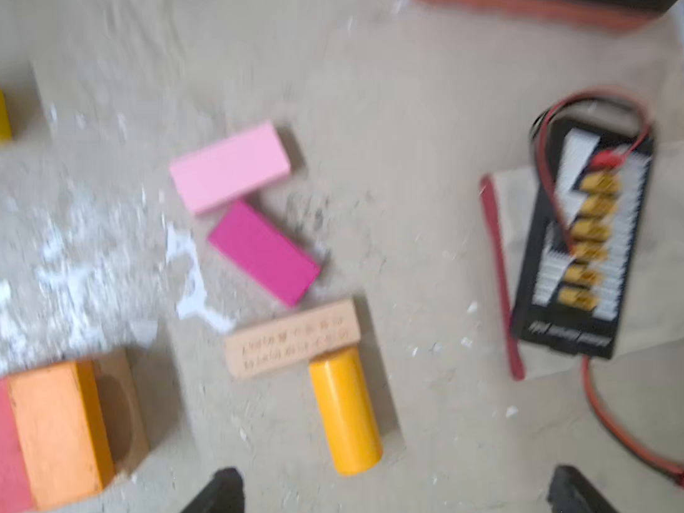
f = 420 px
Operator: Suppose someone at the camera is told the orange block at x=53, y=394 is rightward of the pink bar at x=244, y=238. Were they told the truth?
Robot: No.
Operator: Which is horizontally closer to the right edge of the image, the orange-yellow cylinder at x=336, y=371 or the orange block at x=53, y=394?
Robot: The orange-yellow cylinder.
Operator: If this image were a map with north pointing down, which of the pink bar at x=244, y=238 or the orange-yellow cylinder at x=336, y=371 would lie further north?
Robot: The orange-yellow cylinder.
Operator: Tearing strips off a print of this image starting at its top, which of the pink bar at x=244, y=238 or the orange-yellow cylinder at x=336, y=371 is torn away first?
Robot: The pink bar.
